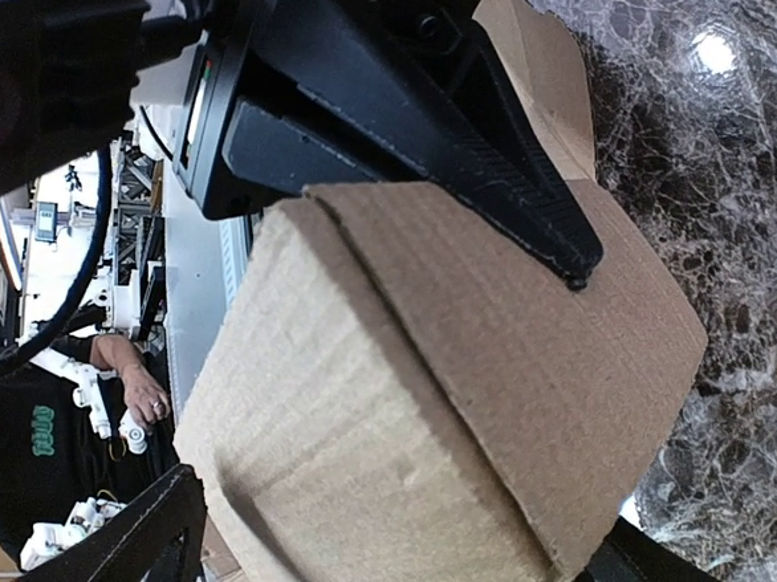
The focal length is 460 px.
how far is the plain brown paper box at (411, 410) off the gripper line vertically in the hand cam
a: 5 centimetres down
b: 5 centimetres up
b
distance from camera to the plain brown paper box at (411, 410)?
a: 5 centimetres
b: 22 centimetres
c: 10 centimetres
a
